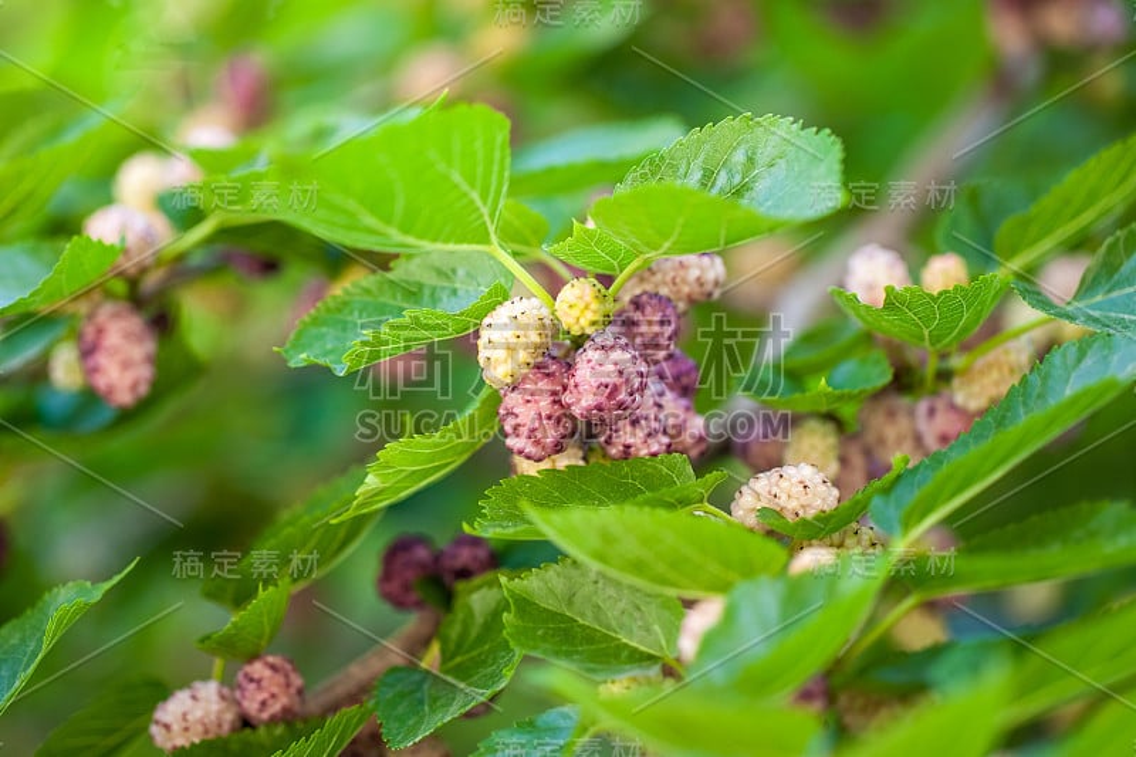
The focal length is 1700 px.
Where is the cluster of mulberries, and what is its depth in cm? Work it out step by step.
Position in the image: (591, 378)
Opposite edges: (477, 355), (690, 398)
Apparent size = √((690 - 477)² + (398 - 355)²) = 217 px
True size ≈ 3.6 cm
Distance from the camera = focal length · true size / apparent size = 1700 · 3.6 / 217 = 28.2 cm
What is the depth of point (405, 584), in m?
0.331
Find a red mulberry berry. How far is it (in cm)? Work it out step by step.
Position in the image: (537, 412)
Opposite edges: (530, 459), (547, 357)
Apparent size = √((547 - 530)² + (459 - 357)²) = 103 px
True size ≈ 1.7 cm
Distance from the camera = focal length · true size / apparent size = 1700 · 1.7 / 103 = 28.1 cm
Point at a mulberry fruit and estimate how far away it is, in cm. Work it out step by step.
Position in the image: (784, 494)
Opposite edges: (730, 506), (834, 486)
Apparent size = √((834 - 730)² + (506 - 486)²) = 106 px
True size ≈ 1.8 cm
Distance from the camera = focal length · true size / apparent size = 1700 · 1.8 / 106 = 28.9 cm
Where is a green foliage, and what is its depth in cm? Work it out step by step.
Position in the image: (661, 546)
Opposite edges: (530, 517), (783, 565)
Apparent size = √((783 - 530)² + (565 - 517)²) = 258 px
True size ≈ 3.7 cm
Distance from the camera = focal length · true size / apparent size = 1700 · 3.7 / 258 = 24.4 cm
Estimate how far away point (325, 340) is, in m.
0.297
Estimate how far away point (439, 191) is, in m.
0.273
